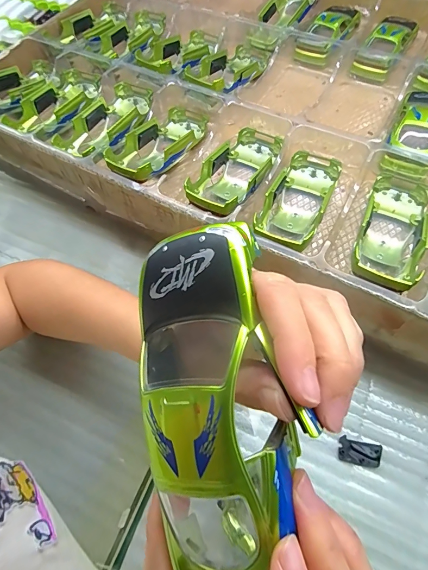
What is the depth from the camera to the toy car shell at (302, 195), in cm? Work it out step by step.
Opposite edges: (315, 154), (279, 243)
True size across the line of sight ≈ 9.5 cm
Size in pixels = √((315 - 279)² + (243 - 154)²) = 96 px
Focal length ≈ 340 px
Depth = focal length · true size / size in pixels = 340 · 9.5 / 96 = 33.6 cm
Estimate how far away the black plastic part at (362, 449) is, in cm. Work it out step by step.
Opposite edges: (338, 446), (381, 458)
True size across the line of sight ≈ 3.7 cm
Size in pixels = √((381 - 338)² + (458 - 446)²) = 45 px
Depth = focal length · true size / size in pixels = 340 · 3.7 / 45 = 28.0 cm
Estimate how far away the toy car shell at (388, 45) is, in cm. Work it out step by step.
Opposite edges: (404, 19), (360, 78)
True size across the line of sight ≈ 9.8 cm
Size in pixels = √((404 - 360)² + (78 - 19)²) = 74 px
Depth = focal length · true size / size in pixels = 340 · 9.8 / 74 = 45.0 cm
